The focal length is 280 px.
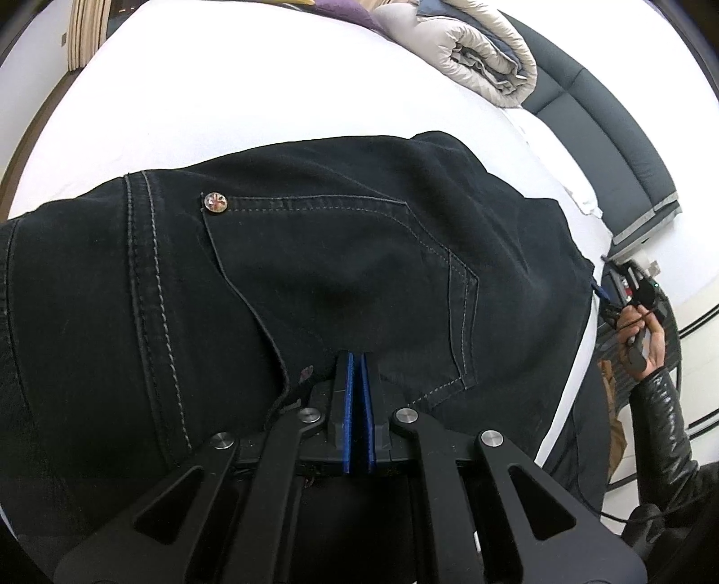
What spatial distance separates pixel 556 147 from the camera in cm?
86.0

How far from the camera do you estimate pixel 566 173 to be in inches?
30.75

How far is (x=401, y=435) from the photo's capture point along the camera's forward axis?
0.074 m

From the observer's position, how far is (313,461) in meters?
0.064

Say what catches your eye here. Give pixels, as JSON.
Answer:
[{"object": "small metal rivet", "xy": [215, 201]}, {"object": "white bed", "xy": [270, 95]}, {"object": "rolled beige quilt", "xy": [477, 54]}, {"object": "dark headboard", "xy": [620, 148]}]

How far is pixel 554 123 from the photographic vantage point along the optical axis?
1.078 meters
